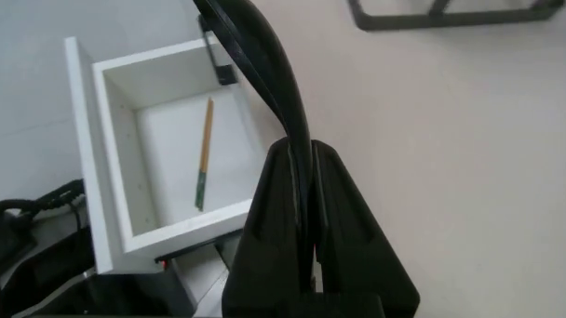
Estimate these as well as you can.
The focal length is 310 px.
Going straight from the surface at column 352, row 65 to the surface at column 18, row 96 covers 131.9 cm.
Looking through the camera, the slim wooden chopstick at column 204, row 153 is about 59.4 cm away.
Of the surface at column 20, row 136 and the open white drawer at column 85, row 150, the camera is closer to the open white drawer at column 85, row 150.
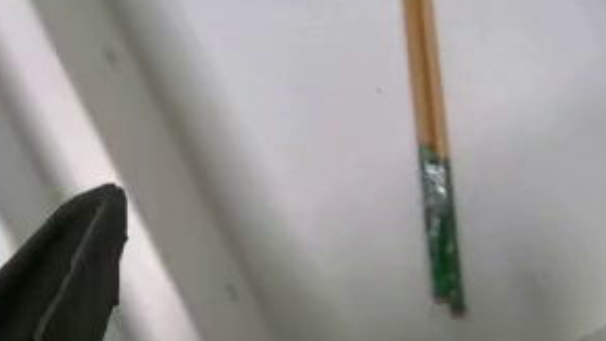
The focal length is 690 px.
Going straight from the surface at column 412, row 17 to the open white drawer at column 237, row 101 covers 9.0 cm.
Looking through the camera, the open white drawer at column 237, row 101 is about 33.0 cm away.
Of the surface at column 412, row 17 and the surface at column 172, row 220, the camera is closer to the surface at column 172, row 220.
